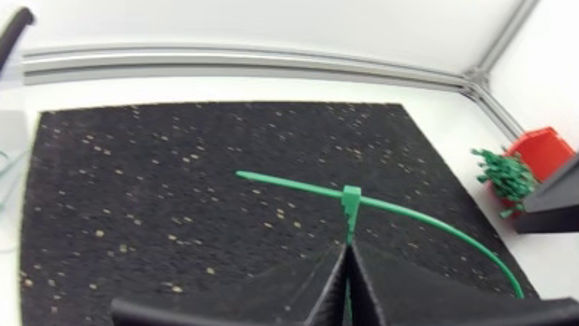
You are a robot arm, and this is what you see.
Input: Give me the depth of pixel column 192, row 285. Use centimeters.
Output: 27.1 centimeters
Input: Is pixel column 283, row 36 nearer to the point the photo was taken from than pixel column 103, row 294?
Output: no
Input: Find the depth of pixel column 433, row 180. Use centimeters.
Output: 47.5 centimeters
